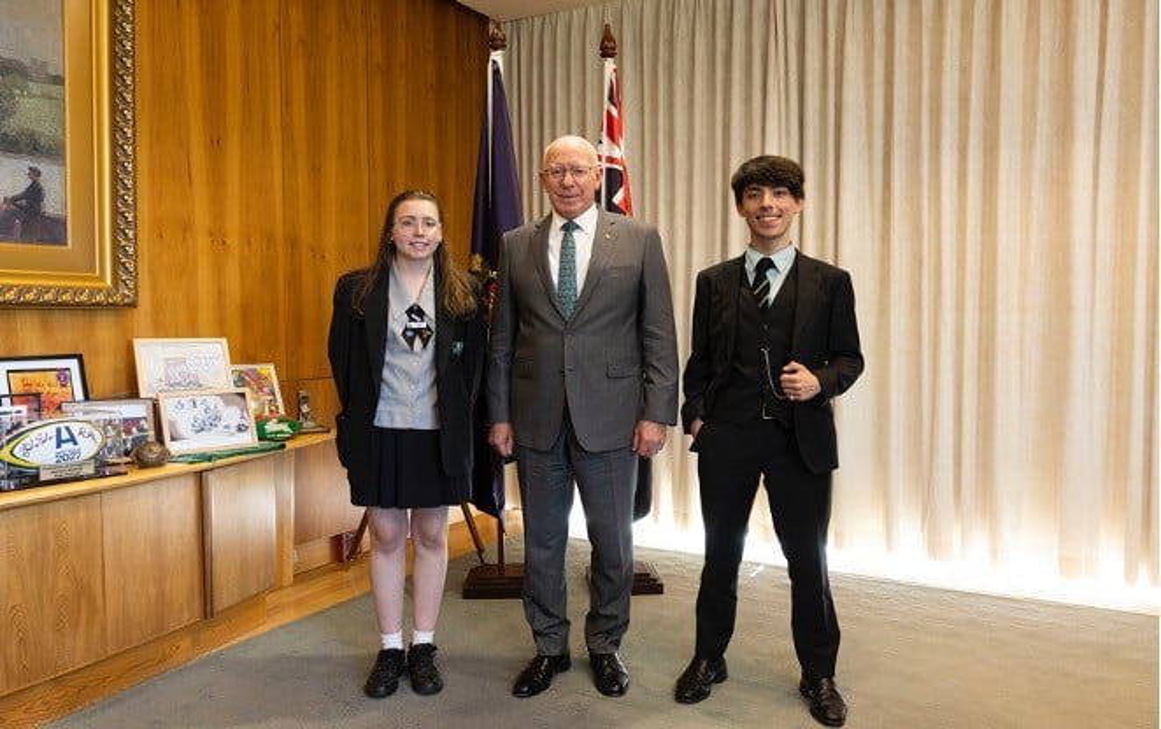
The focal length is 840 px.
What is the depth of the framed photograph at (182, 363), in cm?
313.7
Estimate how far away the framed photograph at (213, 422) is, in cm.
303.5
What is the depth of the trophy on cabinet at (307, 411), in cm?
364.5
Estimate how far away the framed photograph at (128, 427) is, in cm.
284.6
